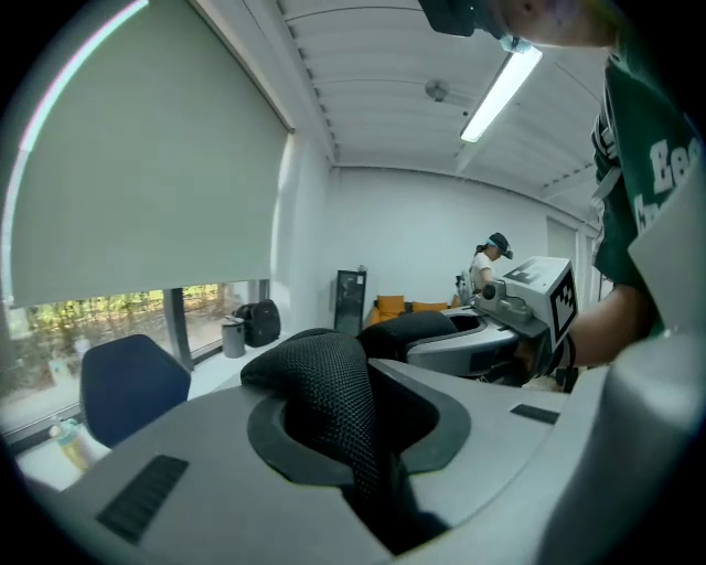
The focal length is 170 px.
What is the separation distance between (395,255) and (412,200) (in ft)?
3.475

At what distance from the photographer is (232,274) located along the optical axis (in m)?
1.157

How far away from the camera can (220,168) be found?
87.0 cm

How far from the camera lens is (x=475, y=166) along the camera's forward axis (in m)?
2.389

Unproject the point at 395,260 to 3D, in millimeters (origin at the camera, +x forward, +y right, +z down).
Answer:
(2819, 674, -253)

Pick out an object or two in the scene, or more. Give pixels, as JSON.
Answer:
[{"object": "strip light", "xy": [502, 94]}, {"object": "wide pale roller blind", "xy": [145, 167]}]

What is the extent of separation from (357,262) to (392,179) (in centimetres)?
166.6

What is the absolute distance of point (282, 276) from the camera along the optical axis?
5.705 ft

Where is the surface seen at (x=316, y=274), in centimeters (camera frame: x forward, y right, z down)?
(254.2, -62.9, -2.1)

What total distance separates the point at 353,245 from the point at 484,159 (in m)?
2.848

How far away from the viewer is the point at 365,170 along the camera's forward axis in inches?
110.85

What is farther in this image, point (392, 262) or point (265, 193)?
point (392, 262)

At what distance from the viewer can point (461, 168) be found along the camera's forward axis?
2.262 meters

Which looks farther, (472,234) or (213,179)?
(472,234)

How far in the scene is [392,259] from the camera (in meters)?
2.824

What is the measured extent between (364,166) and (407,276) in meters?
2.126

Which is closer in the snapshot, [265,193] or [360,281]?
[265,193]

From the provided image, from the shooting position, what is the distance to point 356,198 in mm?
2843
